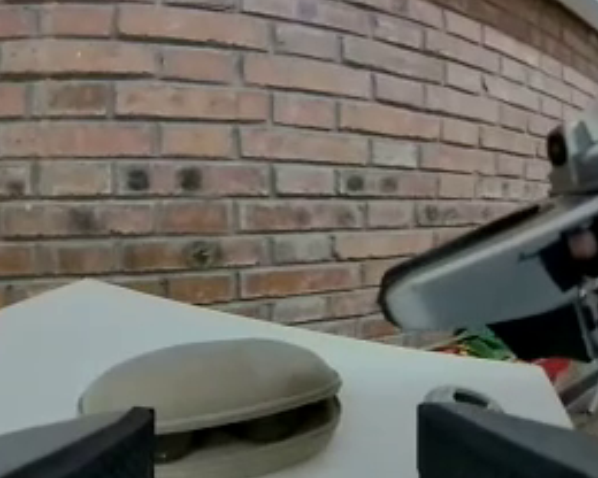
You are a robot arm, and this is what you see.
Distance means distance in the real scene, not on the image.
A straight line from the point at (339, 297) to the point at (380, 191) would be 218 mm long.
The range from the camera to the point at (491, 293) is 126 mm.
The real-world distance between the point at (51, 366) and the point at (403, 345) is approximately 687 mm.
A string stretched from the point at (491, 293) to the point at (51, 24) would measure 607 mm.
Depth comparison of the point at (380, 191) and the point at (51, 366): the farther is the point at (380, 191).
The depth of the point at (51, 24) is 392 mm.
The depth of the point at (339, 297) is 663 mm.
